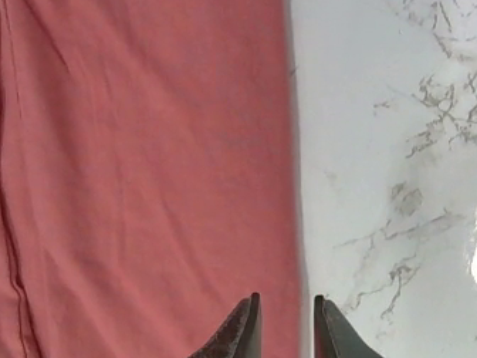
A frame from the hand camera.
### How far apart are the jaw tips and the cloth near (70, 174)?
14.6 cm

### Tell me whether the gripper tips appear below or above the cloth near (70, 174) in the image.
below

